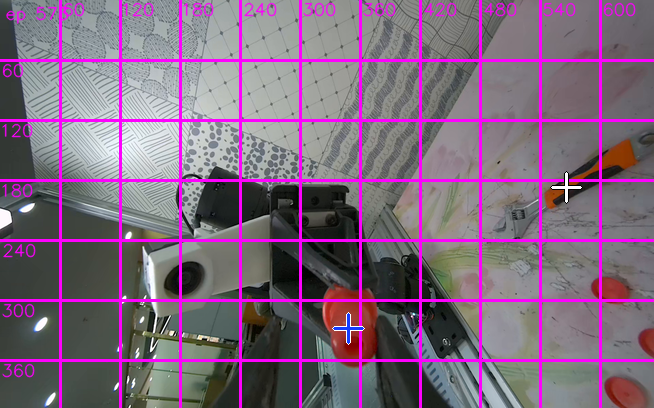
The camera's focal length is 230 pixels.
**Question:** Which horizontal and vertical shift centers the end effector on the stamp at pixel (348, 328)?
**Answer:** Right 0.9 cm and up 0.6 cm.

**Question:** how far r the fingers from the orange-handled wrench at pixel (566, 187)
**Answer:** 39.6 cm.

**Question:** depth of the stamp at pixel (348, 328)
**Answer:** 8.9 cm.

